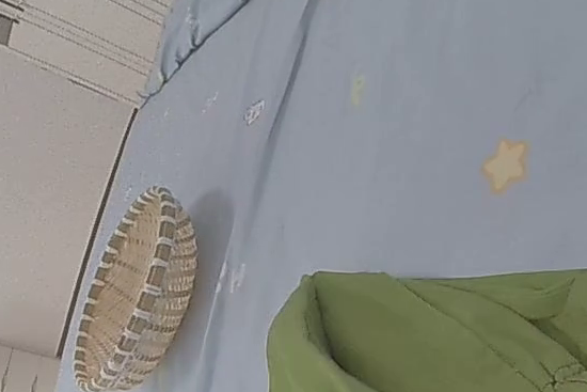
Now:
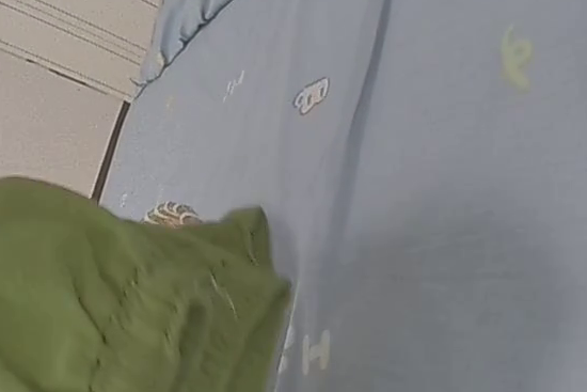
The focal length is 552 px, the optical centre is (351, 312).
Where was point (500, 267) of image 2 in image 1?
[329, 214]
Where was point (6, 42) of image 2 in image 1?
[27, 53]
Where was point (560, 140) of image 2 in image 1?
[366, 137]
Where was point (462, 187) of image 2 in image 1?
[319, 169]
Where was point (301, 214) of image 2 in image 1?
[239, 193]
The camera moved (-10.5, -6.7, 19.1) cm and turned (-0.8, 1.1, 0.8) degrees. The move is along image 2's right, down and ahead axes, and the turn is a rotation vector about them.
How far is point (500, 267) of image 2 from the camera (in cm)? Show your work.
Match in image 1: (329, 214)
Lens distortion: small
With the camera's turn undone = (329, 214) rotated by (0.8, -1.1, -0.8) degrees = (317, 206)
Shift in x = 317 - 500 = -183 px
Pixels from centre = 317 - 351 = -34 px
Depth = (focal length · move right - pixels from centre · move ahead) / shift = (552 · (-10.5) - (-34) · 19.1) / (-183) = (-5796 - (-649.4)) / (-183) = -5146.6 / (-183) = 28.1 cm
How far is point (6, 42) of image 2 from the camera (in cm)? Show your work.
Match in image 1: (27, 53)
Lens distortion: too large to triangulate
Depth by eye ≈ 187.3 cm
